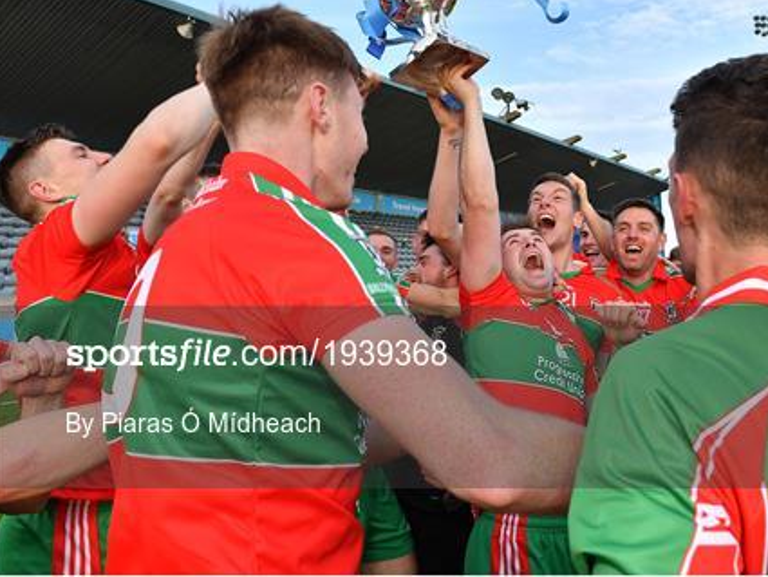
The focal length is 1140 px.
Depth estimate for the short-sleeved jersey at (71, 310), please. Answer in metres. Return JSON. -> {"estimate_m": 2.40}
